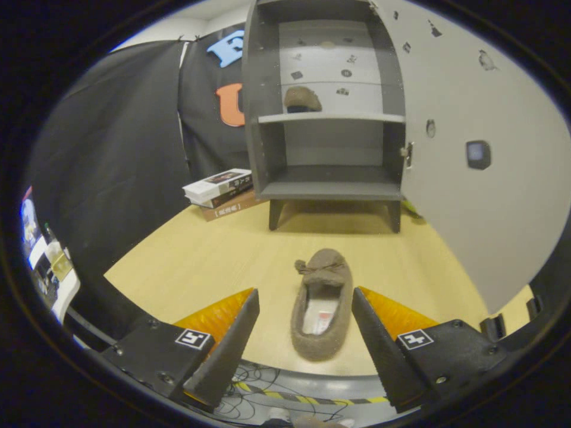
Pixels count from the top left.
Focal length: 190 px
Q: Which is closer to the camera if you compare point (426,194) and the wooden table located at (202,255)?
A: point (426,194)
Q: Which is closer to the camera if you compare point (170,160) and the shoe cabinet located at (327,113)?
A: the shoe cabinet located at (327,113)
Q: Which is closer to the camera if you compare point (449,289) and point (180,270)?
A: point (449,289)
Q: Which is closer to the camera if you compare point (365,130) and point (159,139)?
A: point (365,130)
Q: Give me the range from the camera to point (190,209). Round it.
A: 75 centimeters
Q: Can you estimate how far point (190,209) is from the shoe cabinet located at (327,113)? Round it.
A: 68 centimeters
